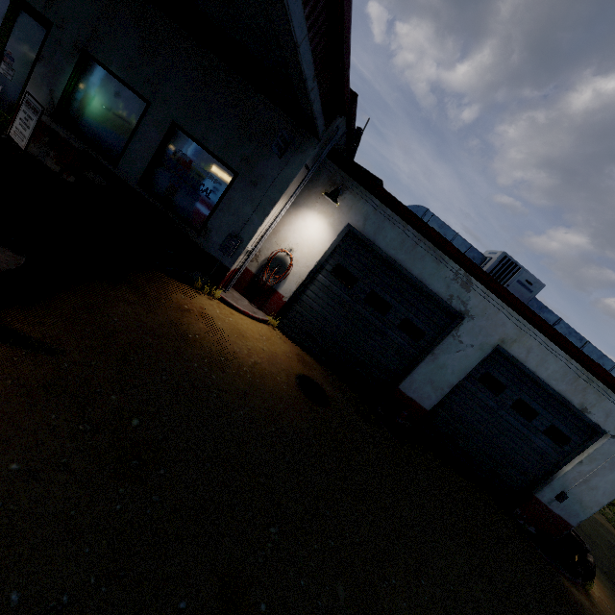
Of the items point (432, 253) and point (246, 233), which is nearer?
point (246, 233)

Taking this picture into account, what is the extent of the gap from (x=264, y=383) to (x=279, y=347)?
174cm

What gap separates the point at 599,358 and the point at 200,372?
1022cm

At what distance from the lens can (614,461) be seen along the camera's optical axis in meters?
7.61

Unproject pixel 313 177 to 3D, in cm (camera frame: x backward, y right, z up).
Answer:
(-711, 14, 301)

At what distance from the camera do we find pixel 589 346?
8.29m

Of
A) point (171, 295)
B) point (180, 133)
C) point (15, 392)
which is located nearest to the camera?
point (15, 392)

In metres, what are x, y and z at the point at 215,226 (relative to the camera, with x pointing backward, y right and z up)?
(-6.71, -2.00, 1.77)

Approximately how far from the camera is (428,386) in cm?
780

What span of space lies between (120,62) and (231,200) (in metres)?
3.48

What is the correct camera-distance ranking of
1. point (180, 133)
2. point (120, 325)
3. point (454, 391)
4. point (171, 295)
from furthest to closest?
point (454, 391) > point (180, 133) > point (171, 295) > point (120, 325)

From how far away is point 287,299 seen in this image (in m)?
7.78

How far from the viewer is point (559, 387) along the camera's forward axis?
7.40 metres

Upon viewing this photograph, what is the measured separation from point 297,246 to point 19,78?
6995 mm

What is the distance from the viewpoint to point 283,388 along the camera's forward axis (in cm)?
590

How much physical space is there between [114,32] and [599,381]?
13.0 m

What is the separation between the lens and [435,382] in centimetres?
775

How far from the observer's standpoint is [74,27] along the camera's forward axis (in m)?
6.24

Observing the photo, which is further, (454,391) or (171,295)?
(454,391)

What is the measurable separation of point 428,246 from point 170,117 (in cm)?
620

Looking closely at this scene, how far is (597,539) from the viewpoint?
14.1m

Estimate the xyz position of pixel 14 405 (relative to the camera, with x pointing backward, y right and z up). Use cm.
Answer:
(-267, -254, -85)

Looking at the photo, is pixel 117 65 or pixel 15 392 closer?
pixel 15 392
